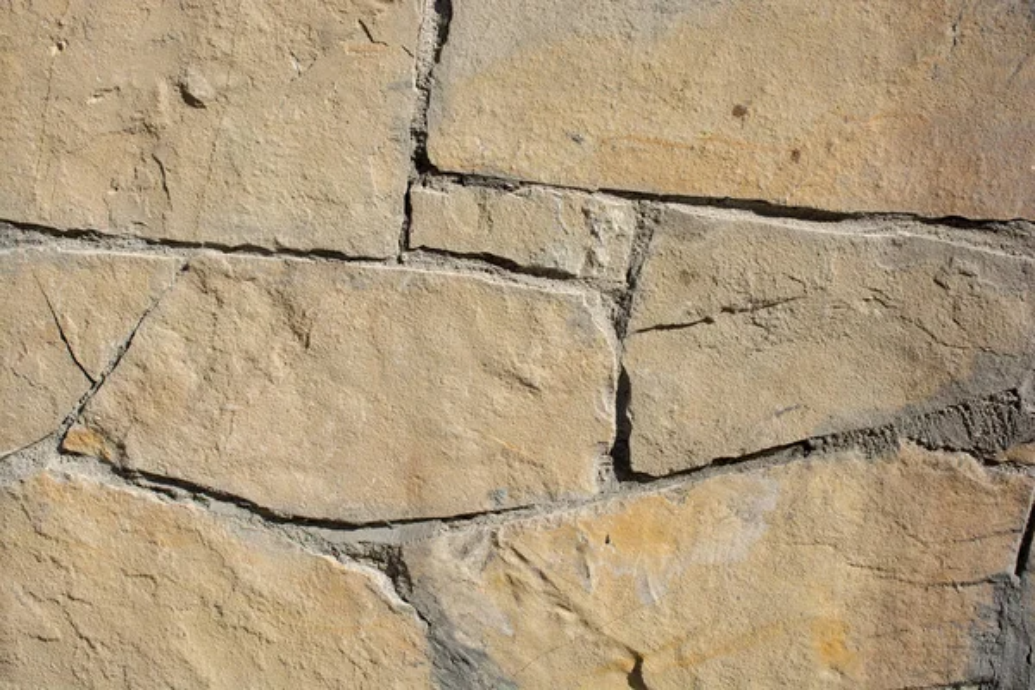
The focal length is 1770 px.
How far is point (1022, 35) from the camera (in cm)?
126.7
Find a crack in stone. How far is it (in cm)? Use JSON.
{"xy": [721, 313], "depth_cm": 131.4}
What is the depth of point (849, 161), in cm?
129.3
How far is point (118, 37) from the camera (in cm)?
132.2
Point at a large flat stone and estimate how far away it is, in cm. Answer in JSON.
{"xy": [361, 392], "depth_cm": 133.9}
